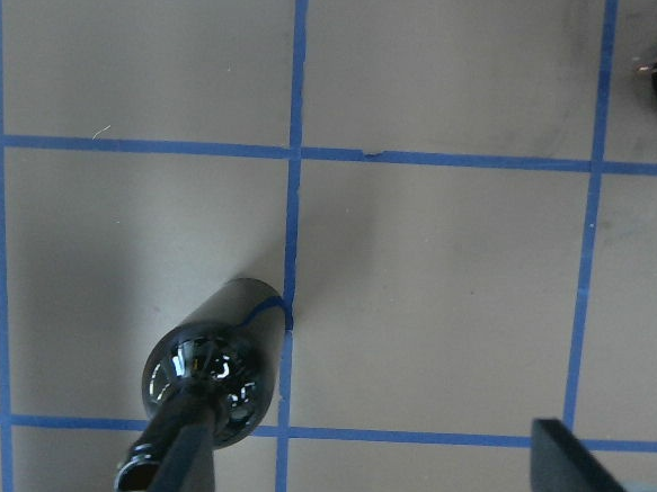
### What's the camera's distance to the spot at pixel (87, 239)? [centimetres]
43.1

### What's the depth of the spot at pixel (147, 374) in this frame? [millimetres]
285

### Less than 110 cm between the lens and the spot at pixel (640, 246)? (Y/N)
Y.

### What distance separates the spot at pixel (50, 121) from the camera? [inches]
16.5

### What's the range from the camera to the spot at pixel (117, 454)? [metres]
0.456

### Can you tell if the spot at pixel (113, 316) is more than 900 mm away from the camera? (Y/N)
N.

